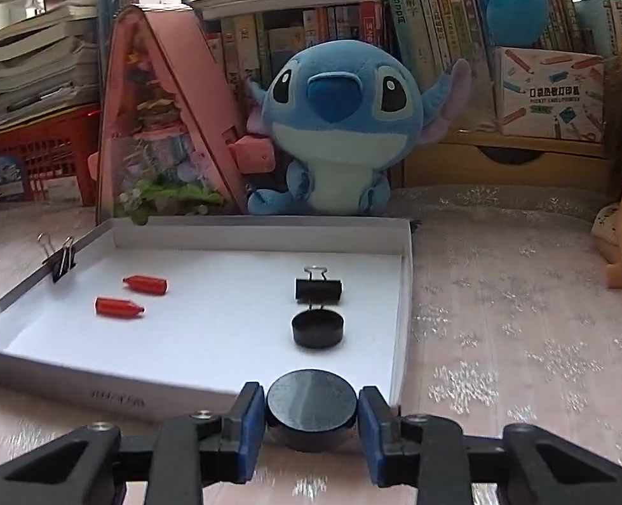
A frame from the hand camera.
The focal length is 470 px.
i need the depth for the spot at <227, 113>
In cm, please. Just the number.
48.4
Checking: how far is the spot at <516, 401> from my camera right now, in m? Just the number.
0.242
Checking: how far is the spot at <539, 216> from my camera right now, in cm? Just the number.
45.5
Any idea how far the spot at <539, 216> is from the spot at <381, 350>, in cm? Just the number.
27.3
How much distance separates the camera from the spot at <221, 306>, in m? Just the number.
0.353
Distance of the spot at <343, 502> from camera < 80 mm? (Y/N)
N
